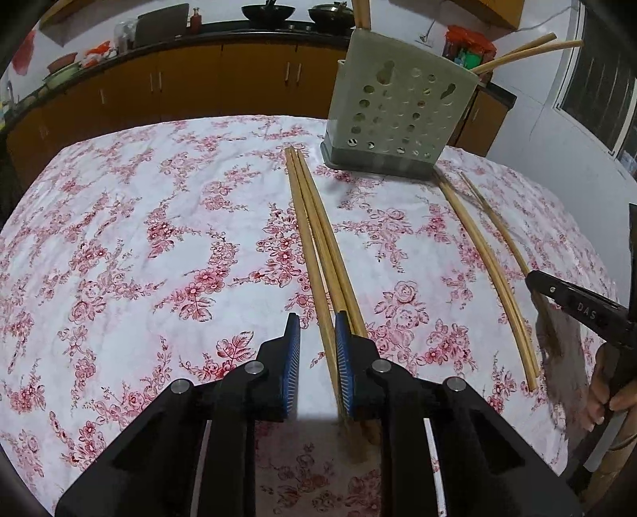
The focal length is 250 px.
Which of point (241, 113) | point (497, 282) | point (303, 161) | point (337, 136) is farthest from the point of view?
point (241, 113)

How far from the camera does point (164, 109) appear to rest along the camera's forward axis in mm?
1007

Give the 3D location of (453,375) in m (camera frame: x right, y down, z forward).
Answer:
(0.085, 0.073, 0.125)

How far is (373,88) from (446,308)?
0.189 metres

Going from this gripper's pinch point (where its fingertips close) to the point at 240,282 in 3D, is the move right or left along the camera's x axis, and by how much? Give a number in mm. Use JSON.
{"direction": "left", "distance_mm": 47}

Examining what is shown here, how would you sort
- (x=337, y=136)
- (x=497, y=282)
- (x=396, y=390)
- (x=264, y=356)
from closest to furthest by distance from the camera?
(x=396, y=390)
(x=264, y=356)
(x=497, y=282)
(x=337, y=136)

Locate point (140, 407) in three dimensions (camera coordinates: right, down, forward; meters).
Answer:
(-0.092, 0.078, 0.085)

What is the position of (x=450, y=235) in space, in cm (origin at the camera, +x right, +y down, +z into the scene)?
(12.4, -2.2, 20.6)

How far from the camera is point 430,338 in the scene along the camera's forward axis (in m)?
0.139

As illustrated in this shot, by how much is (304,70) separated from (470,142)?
128.0 cm

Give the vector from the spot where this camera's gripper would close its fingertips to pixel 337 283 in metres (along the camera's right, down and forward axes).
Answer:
(0.012, -0.019, 0.021)

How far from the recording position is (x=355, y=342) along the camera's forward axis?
0.296 ft

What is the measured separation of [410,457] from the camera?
3.9cm

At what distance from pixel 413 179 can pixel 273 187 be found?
16.2cm

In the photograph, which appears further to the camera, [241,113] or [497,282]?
[241,113]

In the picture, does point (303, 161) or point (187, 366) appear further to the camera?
point (303, 161)

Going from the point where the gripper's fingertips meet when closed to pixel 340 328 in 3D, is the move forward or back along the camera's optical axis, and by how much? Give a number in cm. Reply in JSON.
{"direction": "back", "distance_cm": 2.6}

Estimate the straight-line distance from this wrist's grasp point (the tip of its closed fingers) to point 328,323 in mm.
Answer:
8

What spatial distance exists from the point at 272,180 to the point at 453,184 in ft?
0.761

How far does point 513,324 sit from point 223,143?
342 millimetres

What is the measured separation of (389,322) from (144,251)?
17.2 cm

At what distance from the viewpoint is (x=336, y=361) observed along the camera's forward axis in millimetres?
123

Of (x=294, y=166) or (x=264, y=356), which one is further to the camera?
(x=294, y=166)

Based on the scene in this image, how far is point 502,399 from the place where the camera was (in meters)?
0.114

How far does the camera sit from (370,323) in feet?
0.461

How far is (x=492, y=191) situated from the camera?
302mm

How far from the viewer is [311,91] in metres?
1.119
